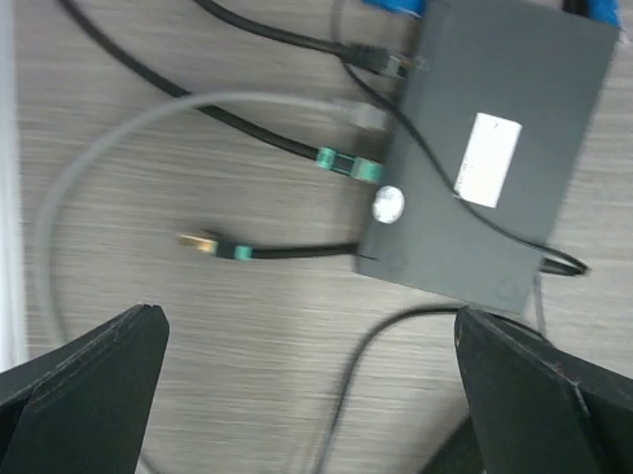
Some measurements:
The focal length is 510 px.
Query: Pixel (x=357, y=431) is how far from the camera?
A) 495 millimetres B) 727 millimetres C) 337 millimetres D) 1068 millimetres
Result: C)
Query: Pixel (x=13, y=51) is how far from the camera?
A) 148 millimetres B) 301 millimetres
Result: B)
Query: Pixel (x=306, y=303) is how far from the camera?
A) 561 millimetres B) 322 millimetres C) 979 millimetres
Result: B)
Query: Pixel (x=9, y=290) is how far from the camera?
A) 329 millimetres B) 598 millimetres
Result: A)
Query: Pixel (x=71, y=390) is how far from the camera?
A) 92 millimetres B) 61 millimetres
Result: A)
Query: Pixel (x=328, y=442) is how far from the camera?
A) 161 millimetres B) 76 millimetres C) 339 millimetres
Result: C)
